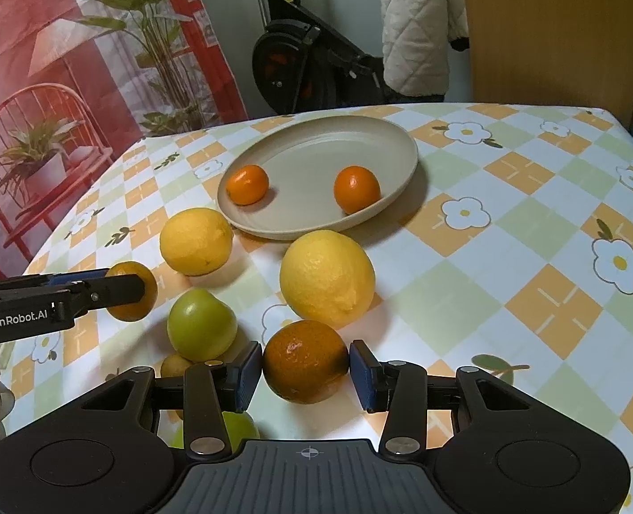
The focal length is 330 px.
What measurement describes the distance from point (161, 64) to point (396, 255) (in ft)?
3.41

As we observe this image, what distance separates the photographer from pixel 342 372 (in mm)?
133

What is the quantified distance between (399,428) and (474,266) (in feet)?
0.59

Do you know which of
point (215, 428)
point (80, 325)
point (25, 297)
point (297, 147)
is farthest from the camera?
point (297, 147)

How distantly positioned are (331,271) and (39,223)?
1.04 metres

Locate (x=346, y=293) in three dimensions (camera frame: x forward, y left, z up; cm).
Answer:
(17.7, -1.6, -2.0)

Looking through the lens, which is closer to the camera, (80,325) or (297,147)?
(80,325)

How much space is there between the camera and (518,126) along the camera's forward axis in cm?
32.3

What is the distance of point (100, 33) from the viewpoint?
2.155 ft

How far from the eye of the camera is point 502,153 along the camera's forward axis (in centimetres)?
29.3

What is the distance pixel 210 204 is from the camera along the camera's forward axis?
353 mm

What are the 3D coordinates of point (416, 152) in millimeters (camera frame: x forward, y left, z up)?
(274, -88, 92)

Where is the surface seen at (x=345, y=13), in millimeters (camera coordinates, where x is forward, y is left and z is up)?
(1119, -128, 1026)

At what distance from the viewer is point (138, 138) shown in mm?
916

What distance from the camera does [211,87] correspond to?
1.02 metres

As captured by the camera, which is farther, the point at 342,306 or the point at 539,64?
the point at 539,64

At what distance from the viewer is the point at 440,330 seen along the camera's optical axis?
0.623ft

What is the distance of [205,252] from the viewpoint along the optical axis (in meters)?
0.25

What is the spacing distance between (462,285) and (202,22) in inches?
45.74

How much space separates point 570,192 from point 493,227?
102 mm

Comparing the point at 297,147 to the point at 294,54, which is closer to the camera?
the point at 297,147

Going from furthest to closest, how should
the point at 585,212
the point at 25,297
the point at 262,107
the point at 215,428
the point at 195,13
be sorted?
1. the point at 262,107
2. the point at 195,13
3. the point at 585,212
4. the point at 25,297
5. the point at 215,428

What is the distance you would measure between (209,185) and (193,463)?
1.219ft
